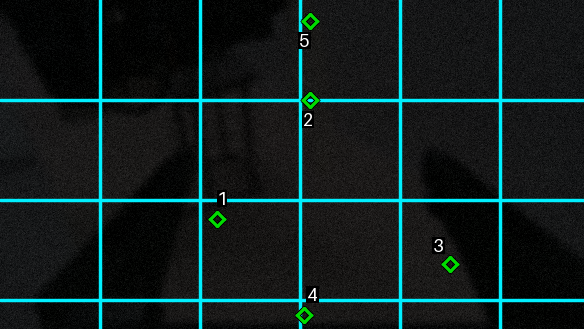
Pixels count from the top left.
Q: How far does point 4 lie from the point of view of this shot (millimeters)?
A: about 370mm
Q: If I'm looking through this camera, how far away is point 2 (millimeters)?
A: about 220mm
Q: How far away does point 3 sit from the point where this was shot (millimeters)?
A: about 453mm
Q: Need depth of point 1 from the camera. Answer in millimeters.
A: about 486mm
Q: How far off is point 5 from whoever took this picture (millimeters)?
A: about 199mm
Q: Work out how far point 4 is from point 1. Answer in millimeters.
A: about 204mm
